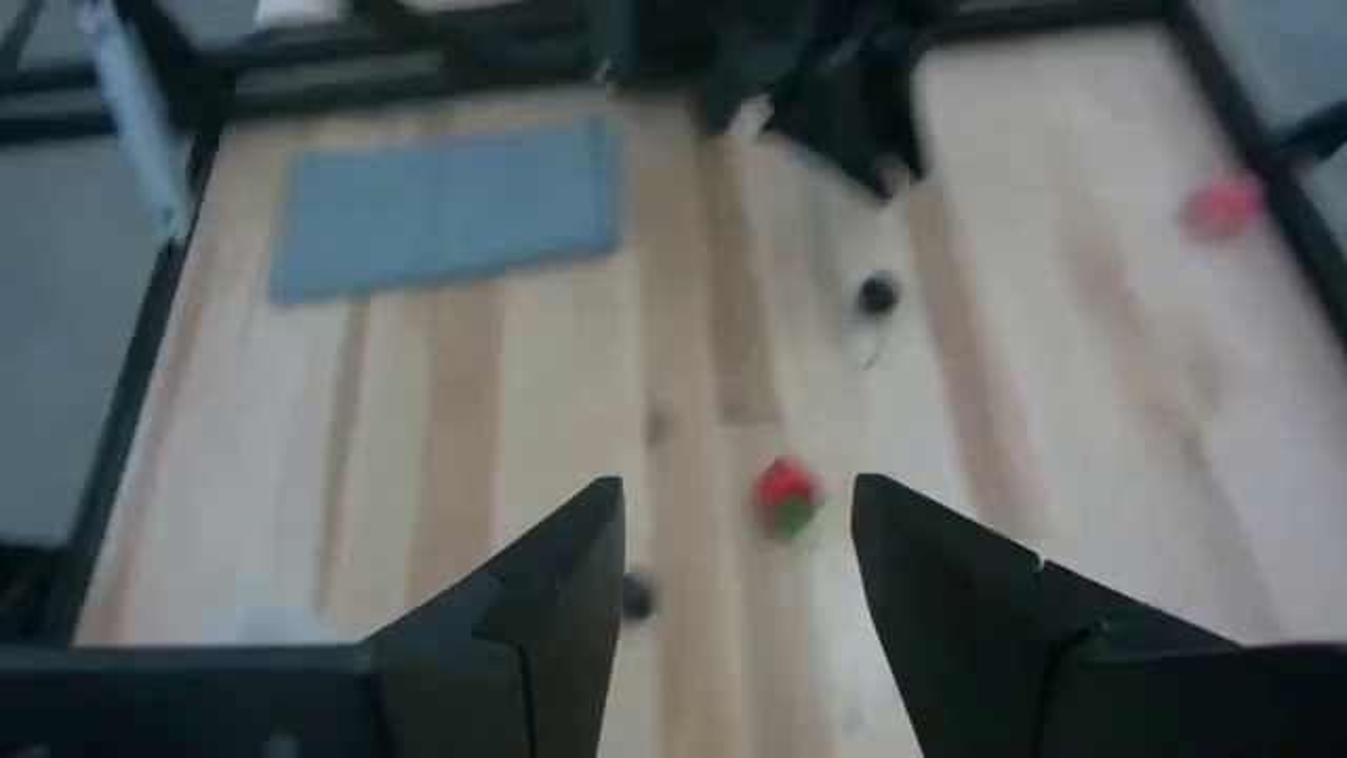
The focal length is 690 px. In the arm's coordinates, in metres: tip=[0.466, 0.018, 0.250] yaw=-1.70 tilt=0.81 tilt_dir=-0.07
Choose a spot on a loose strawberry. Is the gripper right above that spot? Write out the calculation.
Loose strawberry: at (786, 495)
Spot straight below the gripper: (725, 647)
Gap right in the picture ~ 0.031 m
Gap up in the picture ~ 0.070 m
Picture right, in the arm's axes = (cos(yaw), sin(yaw)) = (cos(-1.70), sin(-1.70)) = (-0.129, -0.992)
Picture up, in the arm's axes = (-sin(yaw), cos(yaw)) = (0.992, -0.129)
Move = gap right * picture right + gap up * picture up = 0.031 * (-0.129, -0.992) + 0.070 * (0.992, -0.129) = (0.065, -0.040) m
New position = tip + move = (0.466, 0.018) + (0.065, -0.040) = (0.531, -0.022) m
Distance to move = sqrt(0.065**2 + (-0.040)**2) = 0.076 m
Lined up (within 0.02 m)? 0.076 >= 0.02, so no
